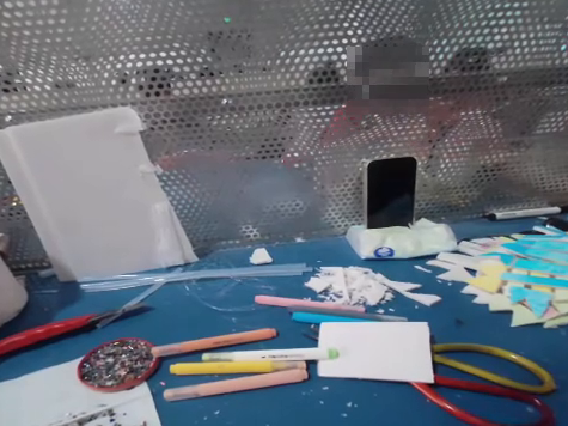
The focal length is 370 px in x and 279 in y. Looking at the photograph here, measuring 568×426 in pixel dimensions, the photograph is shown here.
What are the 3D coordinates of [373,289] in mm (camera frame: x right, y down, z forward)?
(104, 119, 429)

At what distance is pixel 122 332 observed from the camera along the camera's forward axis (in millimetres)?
362

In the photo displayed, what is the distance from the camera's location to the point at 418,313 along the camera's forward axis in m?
0.396

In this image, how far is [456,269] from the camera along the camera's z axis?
478mm

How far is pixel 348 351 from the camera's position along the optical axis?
0.319m

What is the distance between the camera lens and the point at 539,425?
259 mm

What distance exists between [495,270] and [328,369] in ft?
0.833

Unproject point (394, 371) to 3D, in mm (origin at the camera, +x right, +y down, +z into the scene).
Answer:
(94, 177, 299)

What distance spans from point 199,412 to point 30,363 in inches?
7.52

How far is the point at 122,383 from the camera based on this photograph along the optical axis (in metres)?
0.292

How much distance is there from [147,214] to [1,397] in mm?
296

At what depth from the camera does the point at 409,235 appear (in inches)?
20.87

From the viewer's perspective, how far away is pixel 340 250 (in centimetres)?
54.4

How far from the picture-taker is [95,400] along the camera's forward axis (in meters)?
0.275

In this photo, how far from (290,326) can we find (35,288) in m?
0.354

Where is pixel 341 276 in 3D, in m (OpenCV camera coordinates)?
(0.070, 0.106, 0.454)
